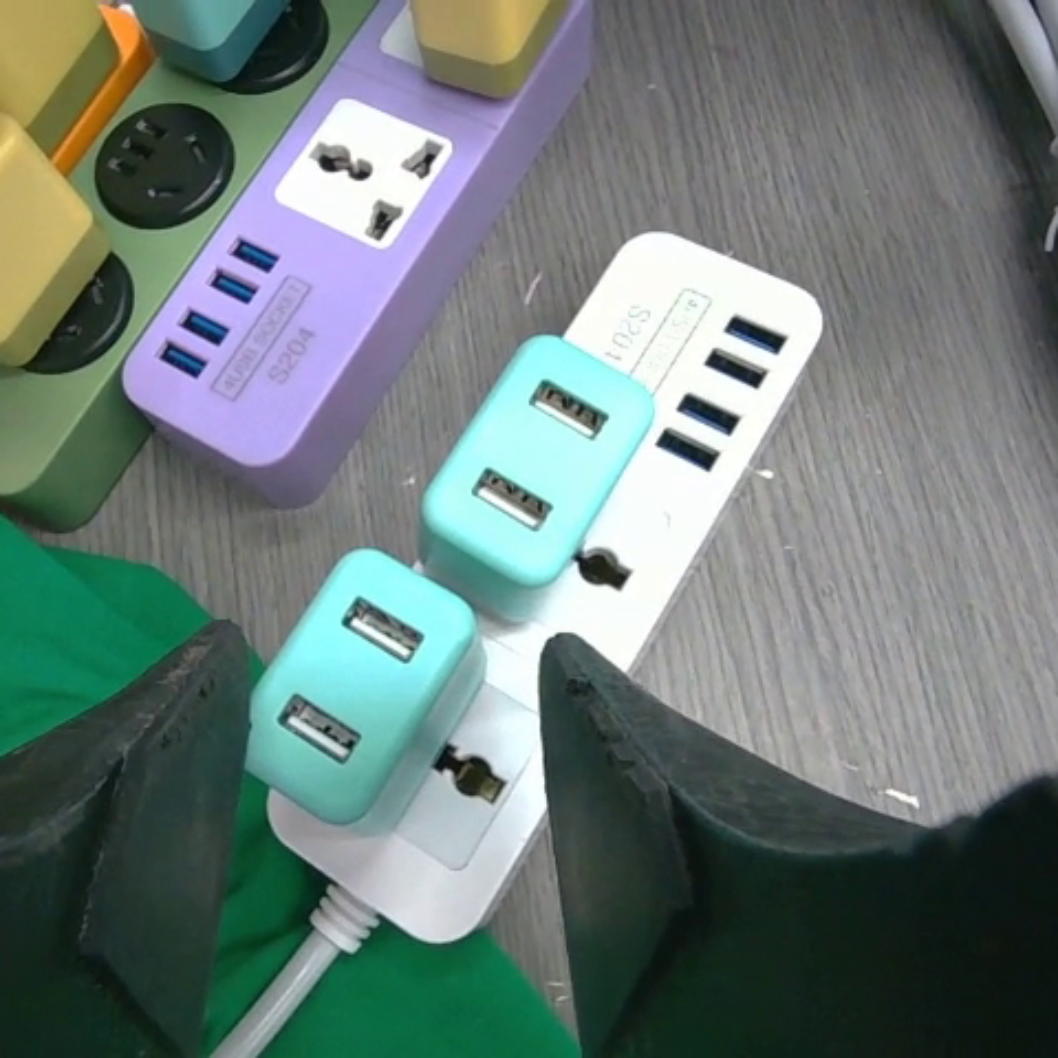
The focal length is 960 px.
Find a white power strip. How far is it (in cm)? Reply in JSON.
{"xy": [684, 318], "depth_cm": 20.9}
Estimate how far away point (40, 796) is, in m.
0.081
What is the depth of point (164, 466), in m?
0.250
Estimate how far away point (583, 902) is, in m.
0.108
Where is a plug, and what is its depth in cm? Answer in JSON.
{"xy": [364, 693], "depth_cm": 15.2}
